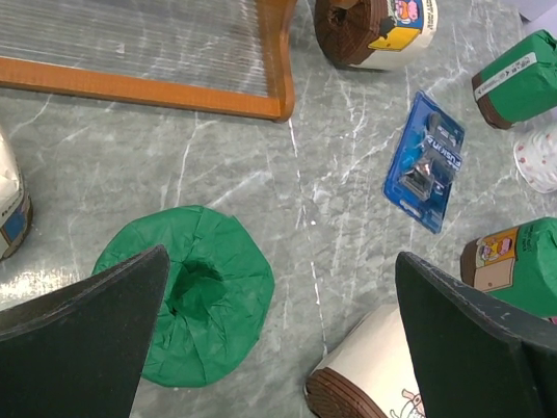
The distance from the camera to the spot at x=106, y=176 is 36 cm.
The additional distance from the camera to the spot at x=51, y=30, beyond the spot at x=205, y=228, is 10 cm.
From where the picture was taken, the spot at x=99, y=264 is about 24 cm away.
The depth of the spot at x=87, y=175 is 35 cm.
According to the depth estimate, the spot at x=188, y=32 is 44 cm from the camera.
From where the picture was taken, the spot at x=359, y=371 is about 33 cm away.
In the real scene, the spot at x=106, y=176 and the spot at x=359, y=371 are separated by 27 cm, point to point.
